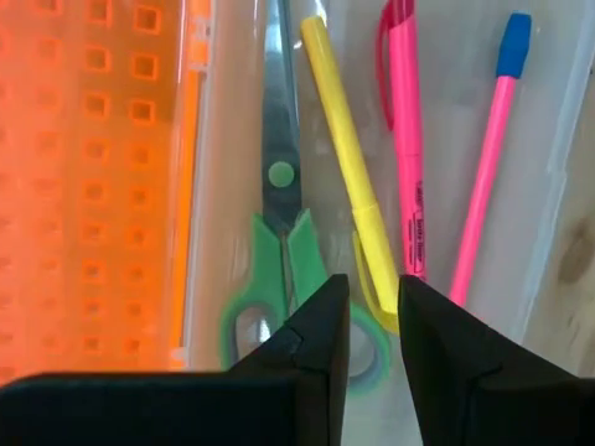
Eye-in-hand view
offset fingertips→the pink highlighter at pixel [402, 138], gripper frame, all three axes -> Right 1.4cm, up 3.3cm, forward 6.9cm.
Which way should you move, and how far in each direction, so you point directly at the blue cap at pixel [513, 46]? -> Right 5.9cm, up 6.9cm.
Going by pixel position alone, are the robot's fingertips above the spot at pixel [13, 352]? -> Yes.
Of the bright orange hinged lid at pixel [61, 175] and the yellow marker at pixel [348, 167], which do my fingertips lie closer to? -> The yellow marker.
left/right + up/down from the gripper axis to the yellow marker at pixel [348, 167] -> Left 0.8cm, up 2.2cm.
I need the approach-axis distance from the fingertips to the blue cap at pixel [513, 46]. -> 8.1cm.
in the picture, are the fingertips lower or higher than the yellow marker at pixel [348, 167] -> Lower.
